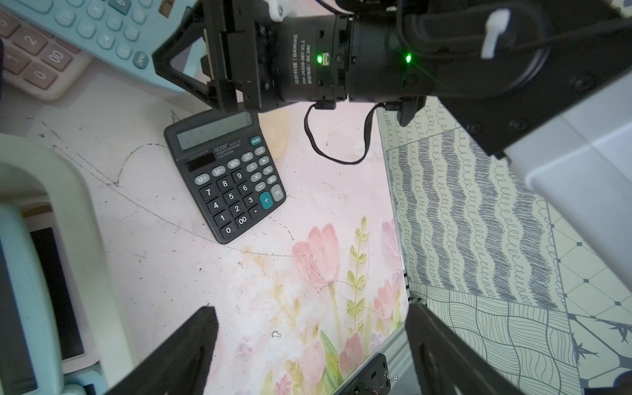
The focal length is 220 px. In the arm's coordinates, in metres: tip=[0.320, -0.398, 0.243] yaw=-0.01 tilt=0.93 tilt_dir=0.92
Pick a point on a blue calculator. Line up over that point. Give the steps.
Blue calculator: pixel (119, 30)
Spot straight below the gripper: (194, 272)
Gap right in the picture ≈ -0.102 m
Gap up in the picture ≈ 0.229 m
Picture right, in the arm's axes = (cos(yaw), sin(yaw)) = (cos(-0.01), sin(-0.01)) = (1.000, -0.010)
Picture up, in the arm's axes = (-sin(yaw), cos(yaw)) = (0.010, 1.000)
Move = gap right · picture right + gap up · picture up = -0.102 · (1.000, -0.010) + 0.229 · (0.010, 1.000) = (-0.100, 0.230) m
Goal = tip + move = (0.320, -0.398) + (-0.100, 0.230) = (0.220, -0.168) m
Length of the move = √((-0.100)² + 0.230²) = 0.251 m
Lined up to begin with (within 0.02 m)? 0.251 ≥ 0.02, so no
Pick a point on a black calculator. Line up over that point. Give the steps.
Black calculator: pixel (218, 147)
Spot straight below the gripper: (194, 272)
Gap right in the picture ≈ 0.006 m
Gap up in the picture ≈ 0.142 m
Picture right, in the arm's axes = (cos(yaw), sin(yaw)) = (cos(-0.01), sin(-0.01)) = (1.000, -0.010)
Picture up, in the arm's axes = (-sin(yaw), cos(yaw)) = (0.010, 1.000)
Move = gap right · picture right + gap up · picture up = 0.006 · (1.000, -0.010) + 0.142 · (0.010, 1.000) = (0.007, 0.142) m
Goal = tip + move = (0.320, -0.398) + (0.007, 0.142) = (0.327, -0.256) m
Length of the move = √(0.007² + 0.142²) = 0.142 m
Lined up to begin with (within 0.02 m)? 0.142 ≥ 0.02, so no
